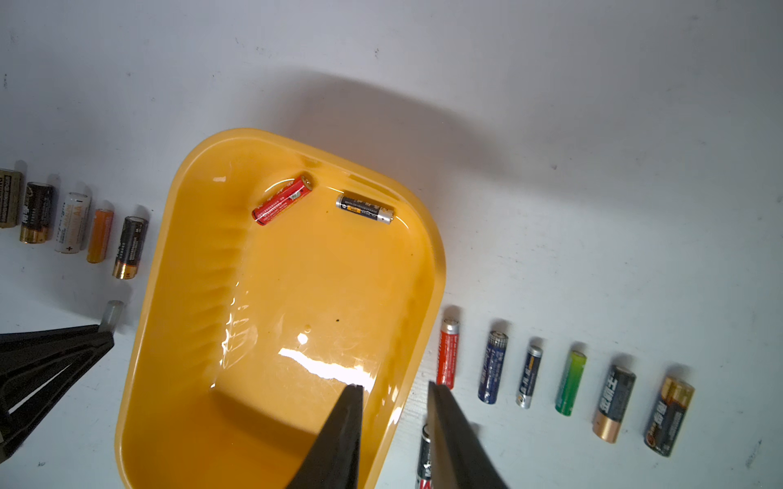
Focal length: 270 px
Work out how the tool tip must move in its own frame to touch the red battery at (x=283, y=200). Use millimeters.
left 80 / up 24 / forward 129
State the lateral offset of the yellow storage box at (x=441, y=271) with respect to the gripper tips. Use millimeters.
right 25
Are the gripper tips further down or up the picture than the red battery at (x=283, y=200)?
down
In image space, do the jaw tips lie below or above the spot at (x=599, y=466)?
above
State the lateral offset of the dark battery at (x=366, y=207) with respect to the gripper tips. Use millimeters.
left 19
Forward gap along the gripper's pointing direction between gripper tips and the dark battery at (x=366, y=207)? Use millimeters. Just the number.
125
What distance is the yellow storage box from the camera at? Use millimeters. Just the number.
143
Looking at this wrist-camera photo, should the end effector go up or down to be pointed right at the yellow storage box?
up
